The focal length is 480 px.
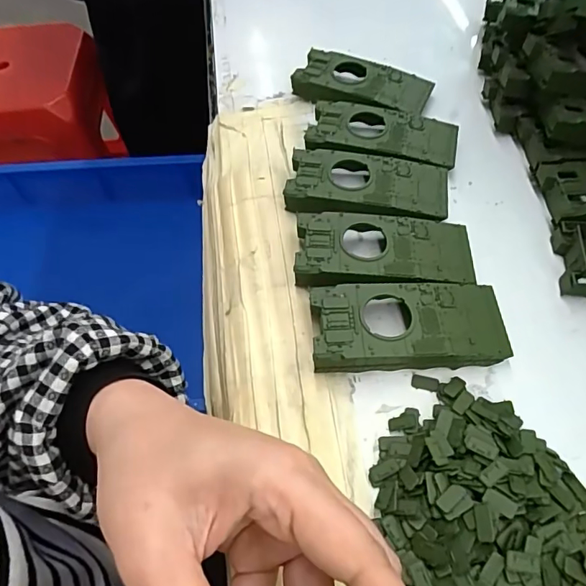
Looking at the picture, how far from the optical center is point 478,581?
19.1 centimetres

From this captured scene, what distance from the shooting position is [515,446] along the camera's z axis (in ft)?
0.724

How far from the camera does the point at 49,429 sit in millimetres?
216

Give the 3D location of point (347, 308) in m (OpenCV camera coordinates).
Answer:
(0.030, 0.008, 0.254)

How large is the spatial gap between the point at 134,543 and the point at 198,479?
2.6 centimetres

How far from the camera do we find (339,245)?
10.91 inches

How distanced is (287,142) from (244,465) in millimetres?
265

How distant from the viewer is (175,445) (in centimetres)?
17.4

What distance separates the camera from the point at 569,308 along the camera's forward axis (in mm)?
270

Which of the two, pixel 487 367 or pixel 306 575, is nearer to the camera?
pixel 306 575

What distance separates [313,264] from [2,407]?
0.551 feet

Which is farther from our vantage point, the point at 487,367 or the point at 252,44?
the point at 252,44

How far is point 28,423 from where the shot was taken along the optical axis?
0.211 m

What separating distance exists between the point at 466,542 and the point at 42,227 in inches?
28.22

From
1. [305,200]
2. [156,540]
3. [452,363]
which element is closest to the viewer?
[156,540]

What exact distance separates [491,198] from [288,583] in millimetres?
263

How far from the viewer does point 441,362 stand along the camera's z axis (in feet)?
0.814

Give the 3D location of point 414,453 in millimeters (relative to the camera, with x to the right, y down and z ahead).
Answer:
(58, 76, 224)

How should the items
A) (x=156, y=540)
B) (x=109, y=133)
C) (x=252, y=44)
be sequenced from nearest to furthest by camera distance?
(x=156, y=540) → (x=252, y=44) → (x=109, y=133)

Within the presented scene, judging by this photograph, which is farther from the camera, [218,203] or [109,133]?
[109,133]

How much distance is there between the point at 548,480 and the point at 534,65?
26.4 centimetres

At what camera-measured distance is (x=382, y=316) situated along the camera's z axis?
27.6 centimetres

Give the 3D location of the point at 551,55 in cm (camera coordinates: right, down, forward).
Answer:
(16.8, -15.4, 30.2)
